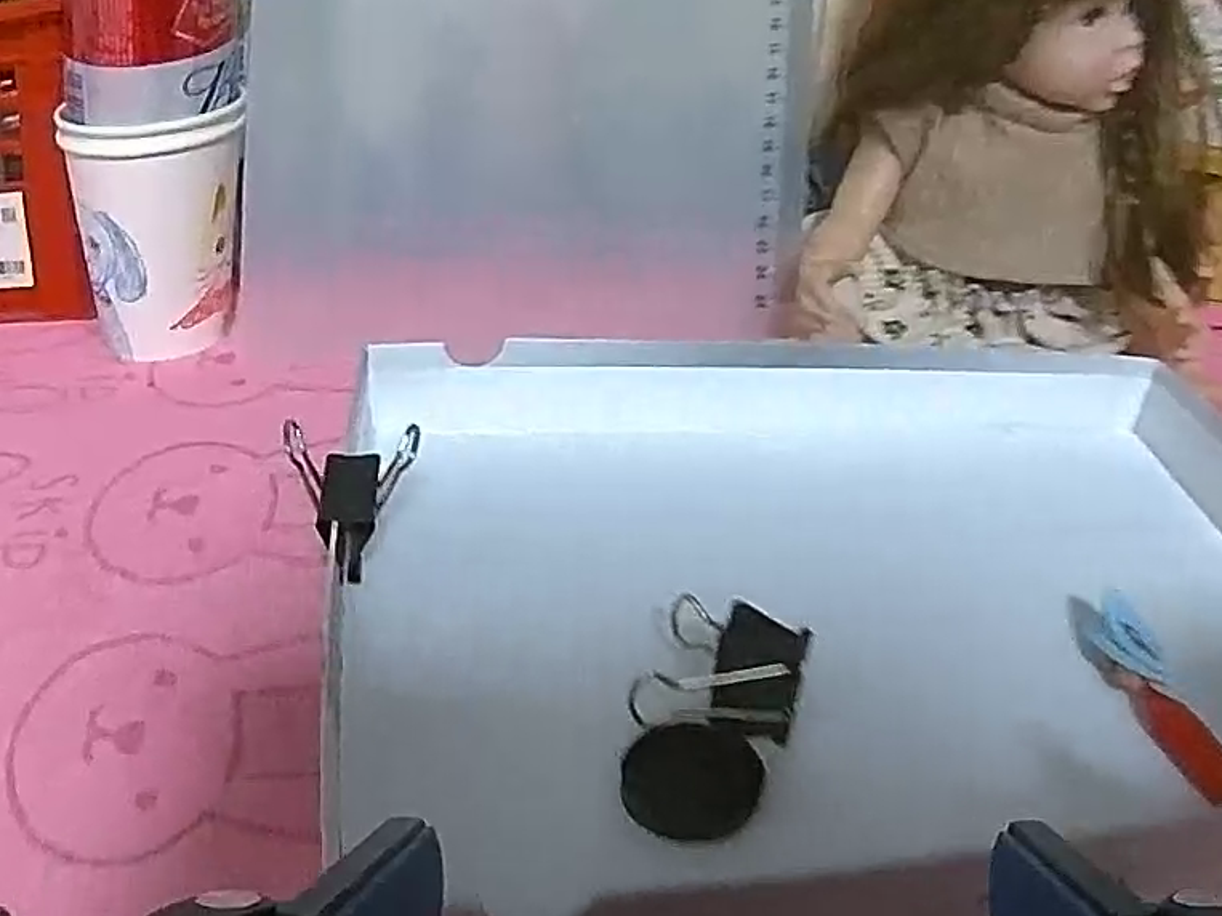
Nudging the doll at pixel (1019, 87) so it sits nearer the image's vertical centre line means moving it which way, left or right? left
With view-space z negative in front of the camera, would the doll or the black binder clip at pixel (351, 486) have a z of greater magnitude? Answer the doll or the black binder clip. the doll
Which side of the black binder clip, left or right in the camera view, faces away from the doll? left
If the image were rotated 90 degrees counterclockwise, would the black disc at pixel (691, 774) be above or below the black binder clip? above
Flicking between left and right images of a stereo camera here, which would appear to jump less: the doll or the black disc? the doll
